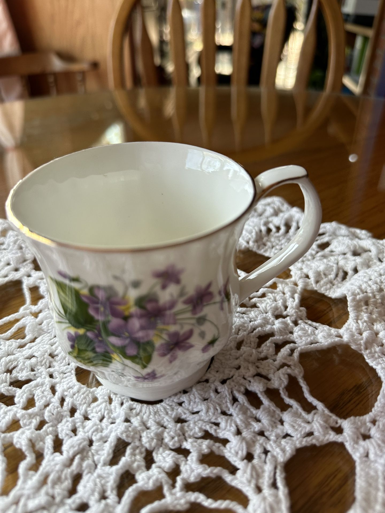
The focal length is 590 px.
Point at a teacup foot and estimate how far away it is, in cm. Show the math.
Position in the image: (156, 388)
Edges: (109, 389), (201, 377)
Size in pixels = √((201 - 109)² + (389 - 377)²) = 93 px
Actual size ≈ 3.2 cm
Depth = focal length × actual size / size in pixels = 590 × 3.2 / 93 = 20.3 cm
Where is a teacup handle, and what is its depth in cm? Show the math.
Position in the image: (297, 238)
Edges: (241, 302), (303, 167)
Size in pixels = √((303 - 241)² + (302 - 167)²) = 149 px
Actual size ≈ 5.3 cm
Depth = focal length × actual size / size in pixels = 590 × 5.3 / 149 = 21.0 cm
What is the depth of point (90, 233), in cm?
24.6
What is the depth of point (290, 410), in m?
0.20
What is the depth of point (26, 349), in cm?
22.4
